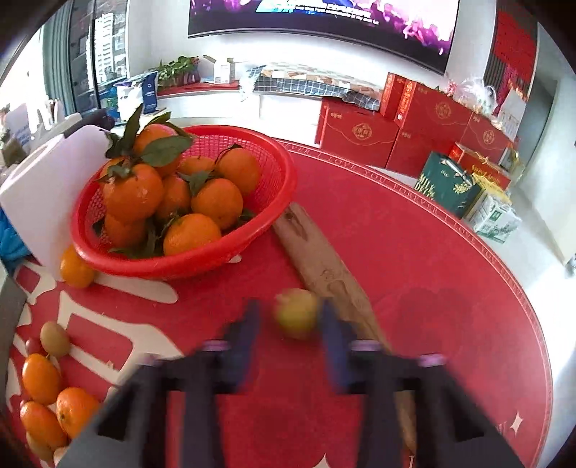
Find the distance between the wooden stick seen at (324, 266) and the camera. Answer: 14.8 cm
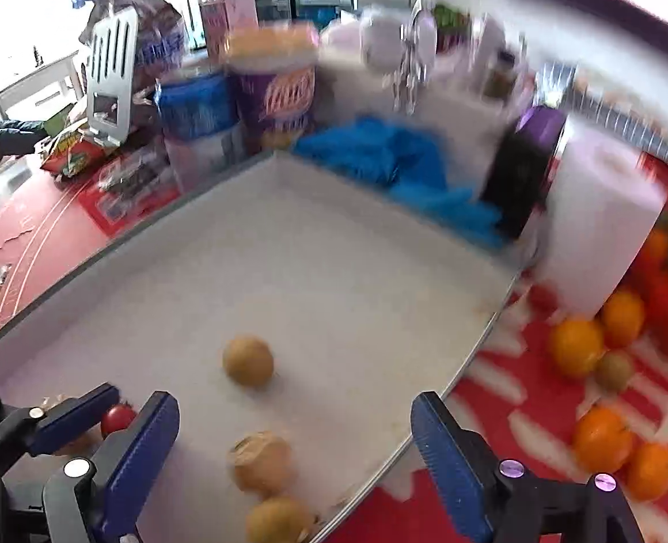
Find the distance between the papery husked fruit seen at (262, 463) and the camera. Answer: 12.2 cm
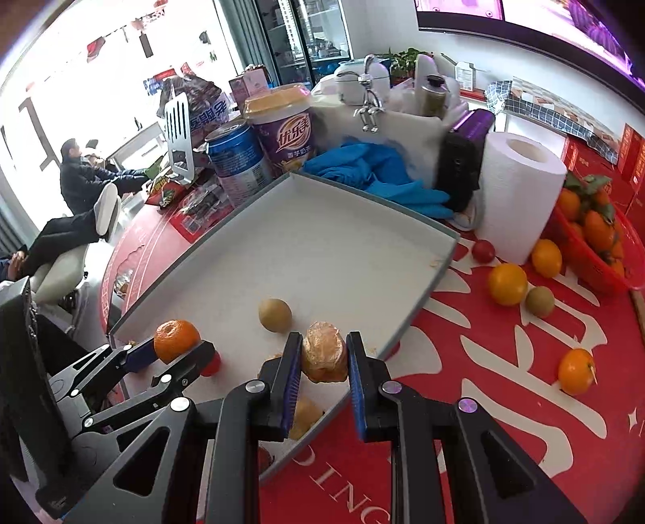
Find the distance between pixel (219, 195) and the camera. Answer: 32.5 cm
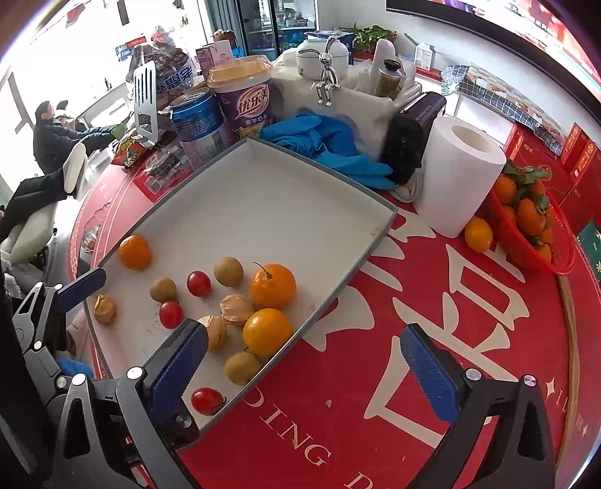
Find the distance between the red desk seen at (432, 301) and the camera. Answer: 18.2 cm
